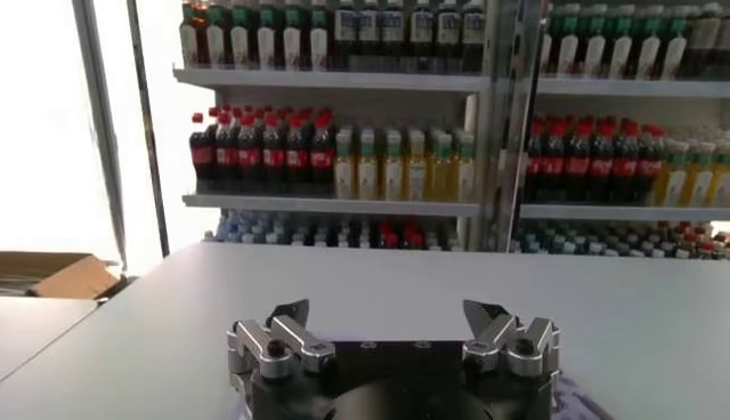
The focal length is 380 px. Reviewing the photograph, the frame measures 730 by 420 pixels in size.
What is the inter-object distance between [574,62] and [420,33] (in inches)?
17.64

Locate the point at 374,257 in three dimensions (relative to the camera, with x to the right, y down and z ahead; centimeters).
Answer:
(1.5, 6.3, 57.5)

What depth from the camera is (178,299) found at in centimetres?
45.4

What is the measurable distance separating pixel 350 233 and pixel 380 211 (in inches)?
7.83

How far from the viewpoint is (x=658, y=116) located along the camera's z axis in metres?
1.387

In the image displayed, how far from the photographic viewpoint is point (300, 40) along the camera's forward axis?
103.9 centimetres

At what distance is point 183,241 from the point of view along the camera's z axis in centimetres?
189.7

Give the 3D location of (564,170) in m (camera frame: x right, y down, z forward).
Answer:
(0.594, -0.135, 1.116)

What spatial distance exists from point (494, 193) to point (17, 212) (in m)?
2.250

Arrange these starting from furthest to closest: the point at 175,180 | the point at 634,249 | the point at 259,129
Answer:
the point at 175,180 > the point at 634,249 > the point at 259,129

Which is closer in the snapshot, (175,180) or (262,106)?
(262,106)

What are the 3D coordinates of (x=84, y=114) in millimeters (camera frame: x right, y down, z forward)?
(-1294, -467, 1721)

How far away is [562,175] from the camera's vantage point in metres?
1.121

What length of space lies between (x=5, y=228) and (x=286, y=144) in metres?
1.796

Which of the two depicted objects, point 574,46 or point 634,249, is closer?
point 574,46

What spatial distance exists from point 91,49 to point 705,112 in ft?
8.157

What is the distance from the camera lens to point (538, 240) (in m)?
1.268

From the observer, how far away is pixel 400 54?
1060 millimetres

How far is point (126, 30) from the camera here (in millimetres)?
1608

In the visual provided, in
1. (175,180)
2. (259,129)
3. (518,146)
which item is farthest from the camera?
(175,180)

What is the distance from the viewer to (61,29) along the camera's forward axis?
1613 millimetres

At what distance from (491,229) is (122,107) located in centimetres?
169.4
